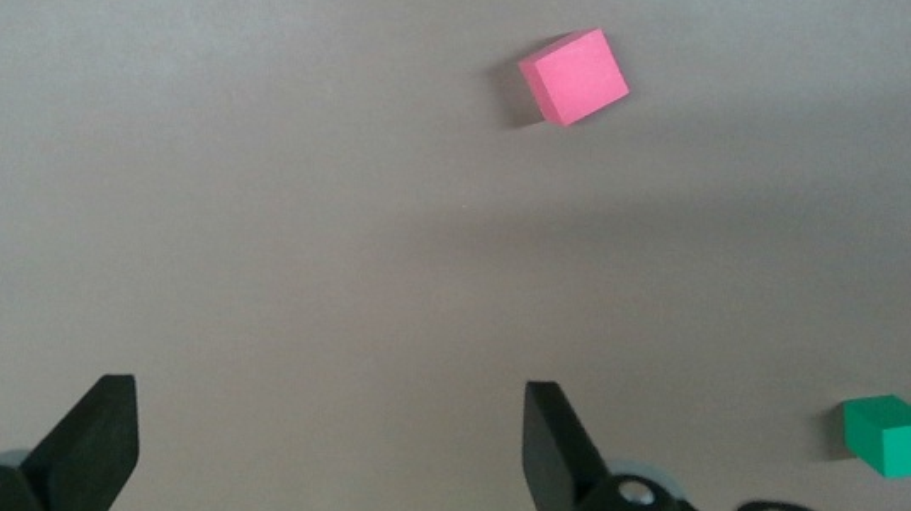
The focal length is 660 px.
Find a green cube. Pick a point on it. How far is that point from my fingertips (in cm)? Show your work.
Where the fingertips would meet: pixel (331, 417), depth ~ 16.4 cm
Green cube: pixel (879, 420), depth ~ 60.4 cm
Ahead = object depth - fingertip depth = 60.4 - 16.4 = 44.0 cm
Right of the fingertips ~ 47.9 cm
Down from the fingertips ~ 17.1 cm
Distance = sqrt(ahead**2 + right**2 + down**2) = sqrt(44.0**2 + 47.9**2 + 17.1**2) = 67.3 cm
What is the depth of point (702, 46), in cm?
58.6
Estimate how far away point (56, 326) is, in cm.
63.5
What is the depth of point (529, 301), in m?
0.62
